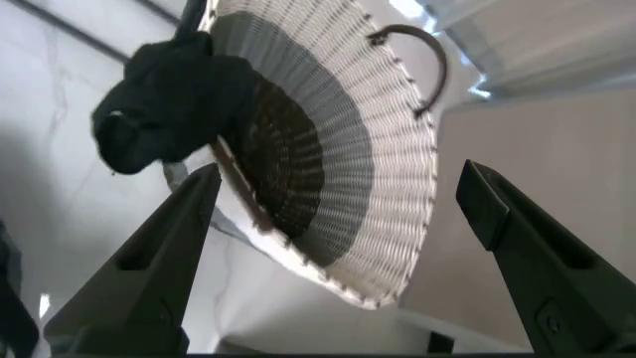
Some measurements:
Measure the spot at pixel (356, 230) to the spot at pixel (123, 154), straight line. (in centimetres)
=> 41.1
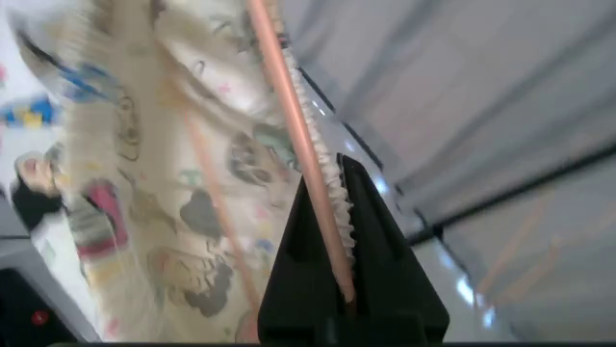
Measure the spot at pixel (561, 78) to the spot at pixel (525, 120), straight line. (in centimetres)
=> 16.3
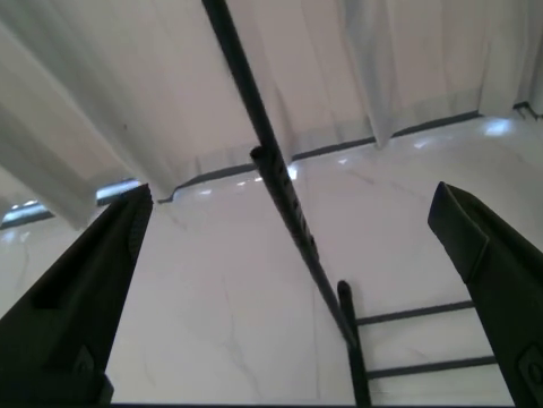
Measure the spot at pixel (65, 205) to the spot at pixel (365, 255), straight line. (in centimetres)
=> 130.0
